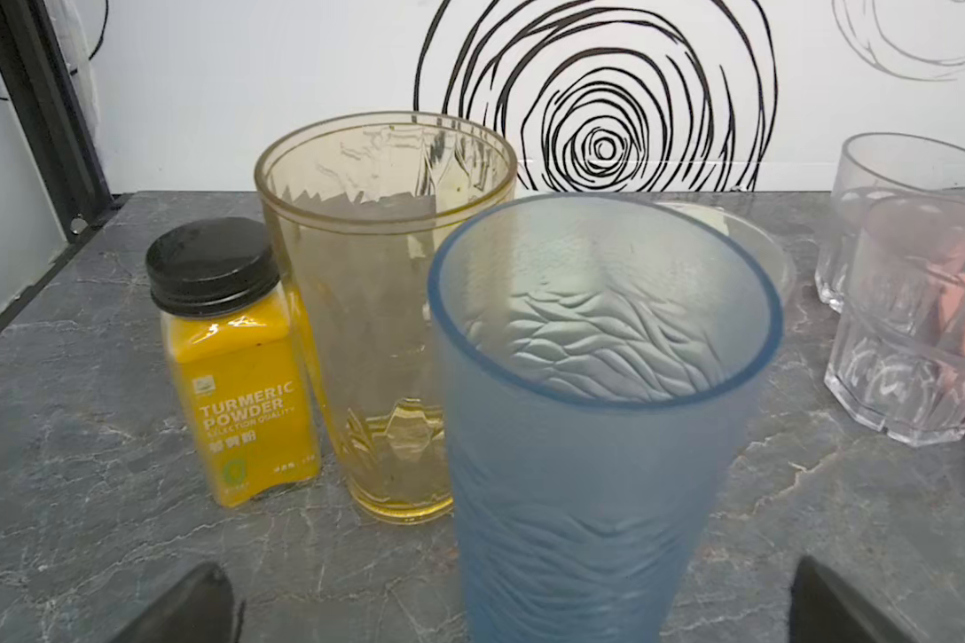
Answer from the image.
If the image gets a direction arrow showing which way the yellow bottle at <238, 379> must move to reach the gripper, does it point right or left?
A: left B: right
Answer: B: right
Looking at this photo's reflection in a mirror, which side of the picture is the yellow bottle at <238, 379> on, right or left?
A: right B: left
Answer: A: right
